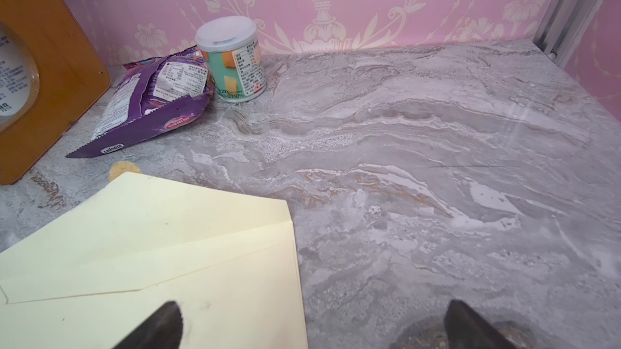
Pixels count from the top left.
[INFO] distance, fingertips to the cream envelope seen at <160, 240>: 0.167 m.
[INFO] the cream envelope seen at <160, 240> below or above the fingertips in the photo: Above.
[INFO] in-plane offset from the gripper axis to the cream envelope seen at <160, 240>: 0.119 m to the left, 0.058 m down.
